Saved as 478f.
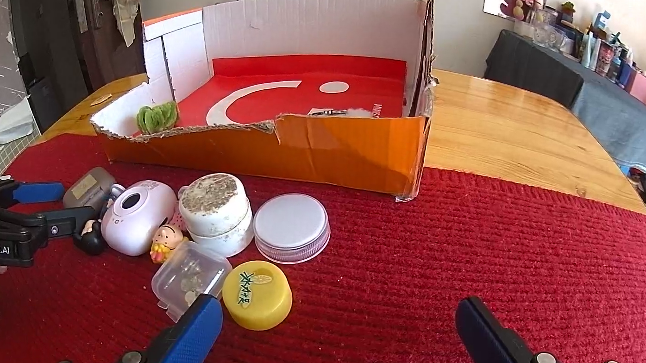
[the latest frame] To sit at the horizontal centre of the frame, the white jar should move right.
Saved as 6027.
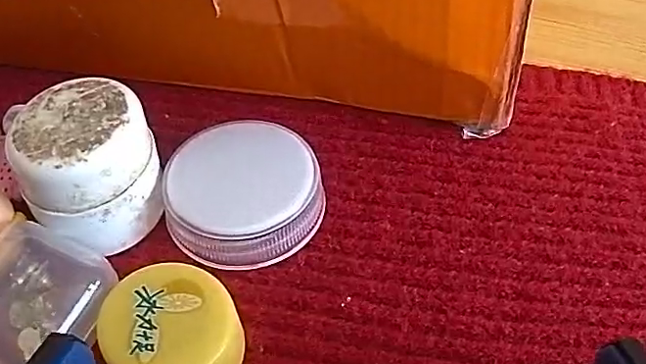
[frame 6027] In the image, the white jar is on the left.
